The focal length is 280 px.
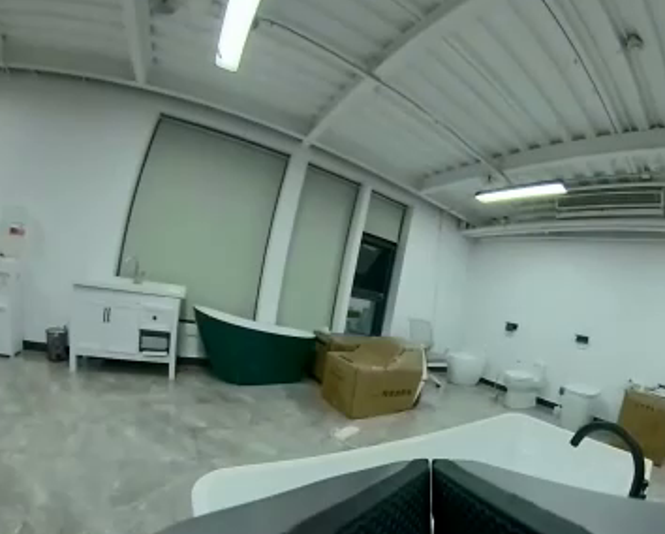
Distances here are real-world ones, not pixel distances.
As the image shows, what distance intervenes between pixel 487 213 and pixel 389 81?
2802mm

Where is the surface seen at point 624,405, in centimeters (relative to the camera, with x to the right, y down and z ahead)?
(251.6, 114.0, 141.1)

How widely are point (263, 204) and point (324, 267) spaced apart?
105.8cm

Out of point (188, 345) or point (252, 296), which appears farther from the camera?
point (252, 296)

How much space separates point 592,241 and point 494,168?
5.923 feet

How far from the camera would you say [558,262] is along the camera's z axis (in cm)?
312.3

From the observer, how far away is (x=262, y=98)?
3.039 meters

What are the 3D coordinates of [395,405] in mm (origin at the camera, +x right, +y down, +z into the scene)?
(519, 1243, 2319)

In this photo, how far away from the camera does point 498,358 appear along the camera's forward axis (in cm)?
358.8

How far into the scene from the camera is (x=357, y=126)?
3.164m

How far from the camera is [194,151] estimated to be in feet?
10.477

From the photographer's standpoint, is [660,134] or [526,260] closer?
[660,134]

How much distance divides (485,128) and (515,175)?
0.894 m

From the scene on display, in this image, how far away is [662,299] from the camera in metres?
1.790

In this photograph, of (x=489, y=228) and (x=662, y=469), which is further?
(x=489, y=228)

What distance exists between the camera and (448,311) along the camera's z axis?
14.240 ft

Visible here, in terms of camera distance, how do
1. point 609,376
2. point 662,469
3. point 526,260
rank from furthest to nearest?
1. point 526,260
2. point 609,376
3. point 662,469

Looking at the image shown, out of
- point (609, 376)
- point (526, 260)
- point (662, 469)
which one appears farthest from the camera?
point (526, 260)

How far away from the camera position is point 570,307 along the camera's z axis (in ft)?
9.249

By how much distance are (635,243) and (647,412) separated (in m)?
2.175

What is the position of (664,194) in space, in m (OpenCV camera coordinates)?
(3.157, -0.990, 1.639)

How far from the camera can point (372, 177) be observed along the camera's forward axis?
3.961 m

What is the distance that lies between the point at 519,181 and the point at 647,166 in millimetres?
1502
